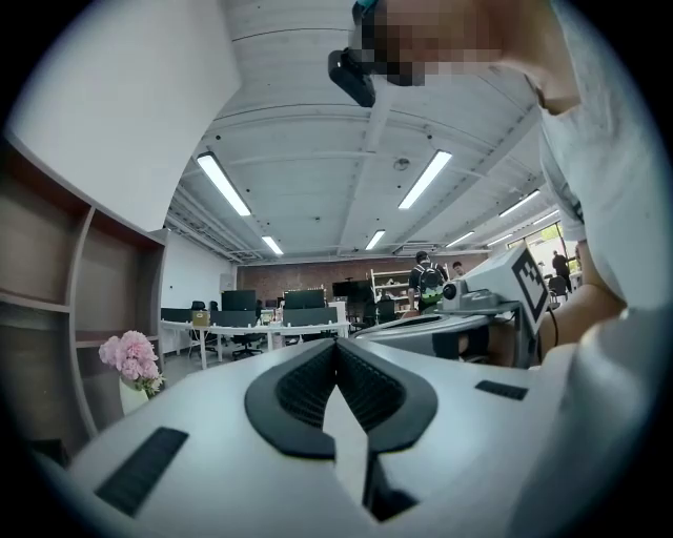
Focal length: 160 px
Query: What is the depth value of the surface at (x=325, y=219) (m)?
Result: 3.45
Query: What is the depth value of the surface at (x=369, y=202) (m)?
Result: 2.94
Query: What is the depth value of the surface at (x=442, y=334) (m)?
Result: 0.09
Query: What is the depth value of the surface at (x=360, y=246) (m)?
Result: 4.61
